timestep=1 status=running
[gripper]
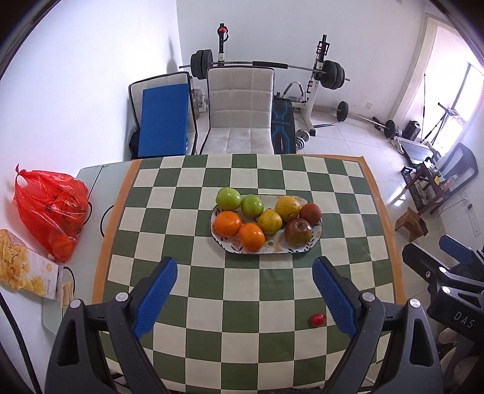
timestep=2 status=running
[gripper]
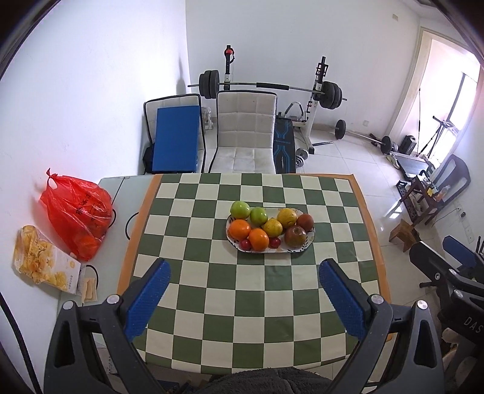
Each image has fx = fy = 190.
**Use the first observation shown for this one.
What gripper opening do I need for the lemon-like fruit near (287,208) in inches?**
2.2 in

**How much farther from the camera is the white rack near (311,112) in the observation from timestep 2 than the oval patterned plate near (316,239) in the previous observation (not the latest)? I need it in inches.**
56.4 in

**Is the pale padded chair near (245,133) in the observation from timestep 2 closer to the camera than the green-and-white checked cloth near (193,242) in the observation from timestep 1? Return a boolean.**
false

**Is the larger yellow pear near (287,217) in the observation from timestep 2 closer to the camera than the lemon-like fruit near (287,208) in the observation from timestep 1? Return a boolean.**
false

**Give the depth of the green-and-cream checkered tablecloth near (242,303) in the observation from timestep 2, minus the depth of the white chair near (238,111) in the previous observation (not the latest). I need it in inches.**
-23.7 in

